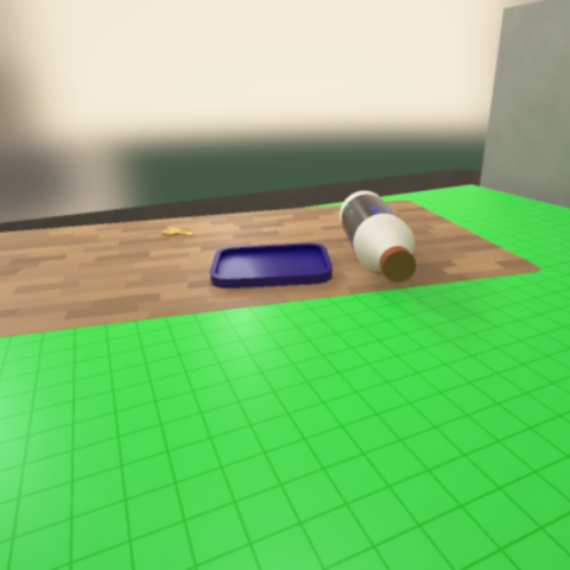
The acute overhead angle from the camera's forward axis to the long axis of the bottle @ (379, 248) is 0°.
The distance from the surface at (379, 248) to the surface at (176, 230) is 305 millimetres.
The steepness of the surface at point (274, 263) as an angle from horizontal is 0°.
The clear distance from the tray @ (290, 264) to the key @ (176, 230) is 95 millimetres.
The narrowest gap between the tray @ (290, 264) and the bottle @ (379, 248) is 26 millimetres.
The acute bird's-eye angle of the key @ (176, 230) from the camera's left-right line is 28°.
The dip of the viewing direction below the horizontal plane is 24°.
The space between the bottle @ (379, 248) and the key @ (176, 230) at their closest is 192 millimetres.
